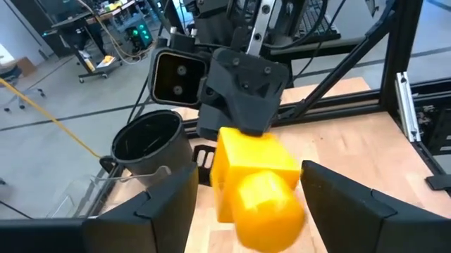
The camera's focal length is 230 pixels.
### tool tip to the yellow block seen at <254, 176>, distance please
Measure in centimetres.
Approximately 1.3 cm.

